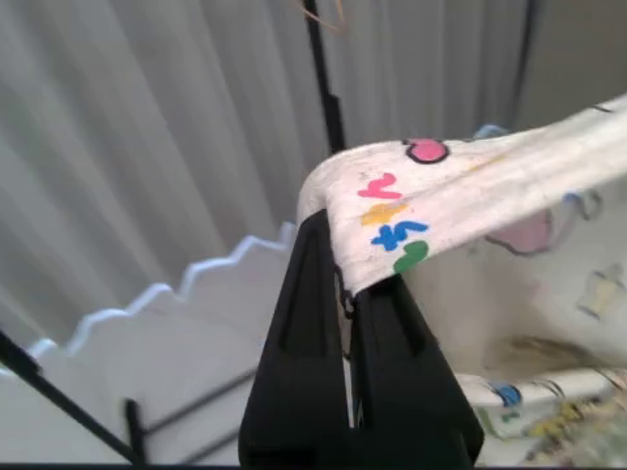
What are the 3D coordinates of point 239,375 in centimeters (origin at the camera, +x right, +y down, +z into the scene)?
(-22.7, 42.9, 127.7)

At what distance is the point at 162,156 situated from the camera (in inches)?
52.47

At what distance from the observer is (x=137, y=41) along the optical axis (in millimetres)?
1132

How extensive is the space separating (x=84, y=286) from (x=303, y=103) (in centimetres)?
98.7

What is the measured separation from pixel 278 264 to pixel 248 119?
0.54 meters

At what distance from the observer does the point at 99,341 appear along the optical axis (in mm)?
1465

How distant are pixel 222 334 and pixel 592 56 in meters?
1.53

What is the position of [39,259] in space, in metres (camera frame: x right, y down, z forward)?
(-0.875, 0.078, 1.310)

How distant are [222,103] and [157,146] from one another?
0.25 m

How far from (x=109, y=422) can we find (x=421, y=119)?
156.8cm

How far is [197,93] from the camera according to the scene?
4.205 feet

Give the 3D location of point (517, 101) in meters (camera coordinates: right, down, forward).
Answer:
(0.814, -0.535, 1.723)

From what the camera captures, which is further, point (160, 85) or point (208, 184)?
point (208, 184)

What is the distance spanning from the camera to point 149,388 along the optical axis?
1297mm

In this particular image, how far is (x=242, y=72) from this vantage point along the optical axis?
1.30 meters

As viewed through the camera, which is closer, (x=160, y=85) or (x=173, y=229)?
(x=160, y=85)

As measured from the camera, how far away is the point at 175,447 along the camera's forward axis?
1.14 metres

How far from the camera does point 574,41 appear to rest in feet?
4.77

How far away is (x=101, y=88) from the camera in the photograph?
3.774 ft

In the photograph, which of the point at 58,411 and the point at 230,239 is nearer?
the point at 58,411

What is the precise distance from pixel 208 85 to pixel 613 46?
1.26 meters
